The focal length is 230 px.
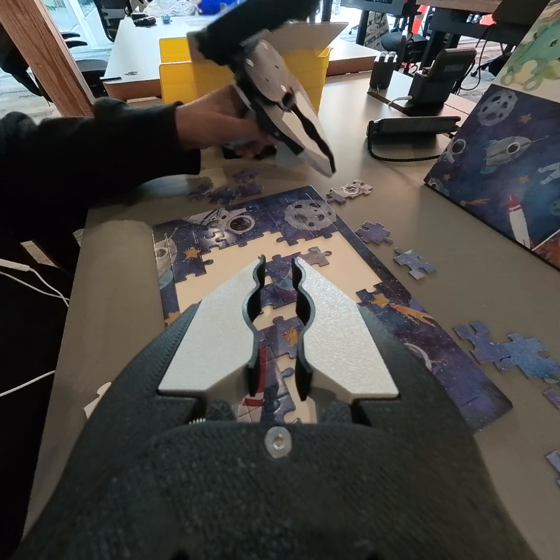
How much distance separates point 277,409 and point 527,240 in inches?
12.01

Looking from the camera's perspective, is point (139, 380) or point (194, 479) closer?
point (194, 479)

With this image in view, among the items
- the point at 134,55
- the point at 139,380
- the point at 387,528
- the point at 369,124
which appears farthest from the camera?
the point at 134,55

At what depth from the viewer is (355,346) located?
77 millimetres

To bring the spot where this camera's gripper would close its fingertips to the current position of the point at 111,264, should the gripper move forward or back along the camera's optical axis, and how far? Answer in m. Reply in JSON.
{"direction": "forward", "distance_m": 0.095}

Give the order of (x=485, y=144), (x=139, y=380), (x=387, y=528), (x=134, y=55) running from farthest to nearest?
(x=134, y=55)
(x=485, y=144)
(x=139, y=380)
(x=387, y=528)

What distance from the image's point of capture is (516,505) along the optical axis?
0.437 ft

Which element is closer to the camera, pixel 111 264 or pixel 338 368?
pixel 338 368

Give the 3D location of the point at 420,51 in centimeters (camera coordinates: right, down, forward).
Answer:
(119.9, -194.5, 200.3)

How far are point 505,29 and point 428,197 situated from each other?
6.042ft

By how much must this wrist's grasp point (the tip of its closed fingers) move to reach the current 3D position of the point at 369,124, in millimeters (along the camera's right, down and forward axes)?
(141, -229, 216)

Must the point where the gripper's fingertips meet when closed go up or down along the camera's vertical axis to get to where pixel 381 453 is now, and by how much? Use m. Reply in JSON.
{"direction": "down", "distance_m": 0.050}

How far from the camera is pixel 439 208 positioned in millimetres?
296

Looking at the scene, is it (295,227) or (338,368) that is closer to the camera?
(338,368)

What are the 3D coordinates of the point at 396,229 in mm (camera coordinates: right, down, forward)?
(136, -59, 274)

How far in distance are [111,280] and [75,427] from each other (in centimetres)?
12.8

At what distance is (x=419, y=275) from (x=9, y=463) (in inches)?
13.51

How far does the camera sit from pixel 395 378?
0.220ft

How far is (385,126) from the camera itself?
1.202 feet

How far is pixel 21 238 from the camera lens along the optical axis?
1.014 ft

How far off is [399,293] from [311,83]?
1.367ft

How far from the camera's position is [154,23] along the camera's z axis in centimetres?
110.7

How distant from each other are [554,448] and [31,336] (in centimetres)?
38.7

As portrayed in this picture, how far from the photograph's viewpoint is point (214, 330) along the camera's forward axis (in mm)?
82

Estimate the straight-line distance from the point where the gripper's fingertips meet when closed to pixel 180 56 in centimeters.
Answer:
59.7

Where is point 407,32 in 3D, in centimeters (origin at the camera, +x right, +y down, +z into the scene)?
(113.1, -220.3, 209.1)

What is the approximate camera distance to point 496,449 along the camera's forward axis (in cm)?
14.9
